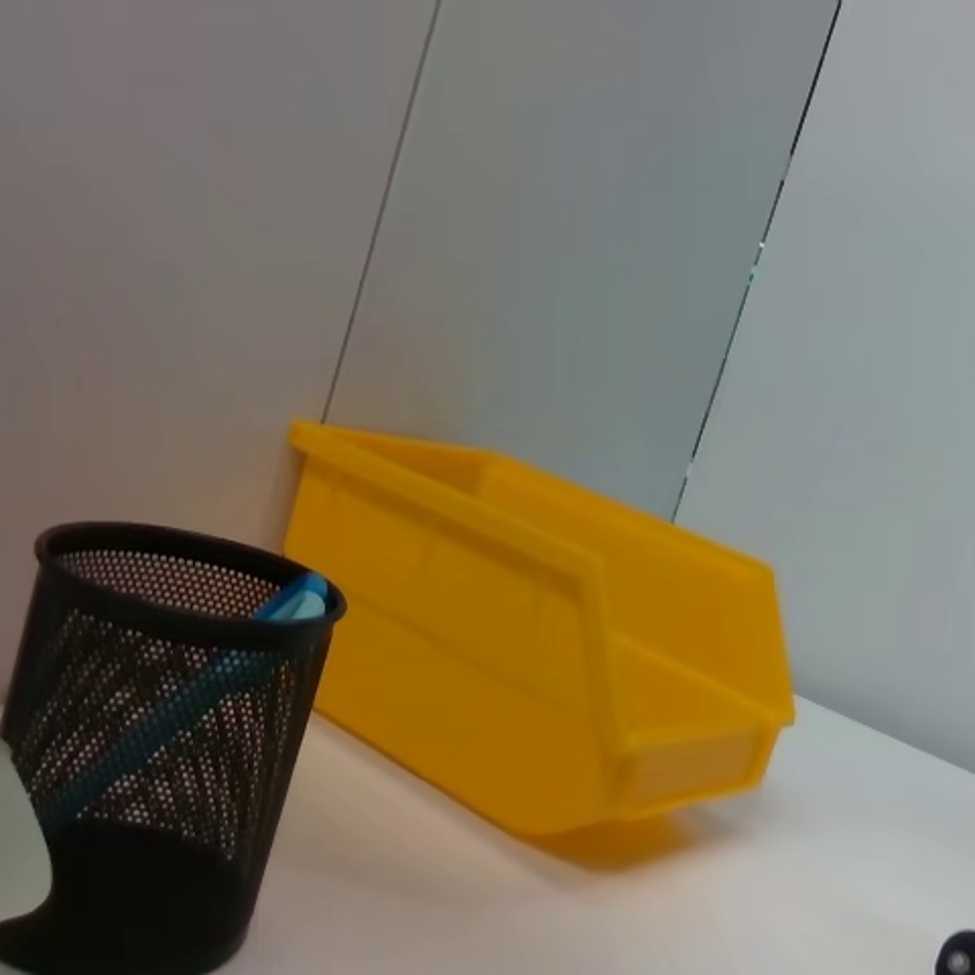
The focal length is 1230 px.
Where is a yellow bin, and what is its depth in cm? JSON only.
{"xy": [543, 661], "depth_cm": 46.9}
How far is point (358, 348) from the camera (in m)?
0.57
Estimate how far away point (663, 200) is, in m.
0.76
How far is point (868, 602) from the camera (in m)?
0.86
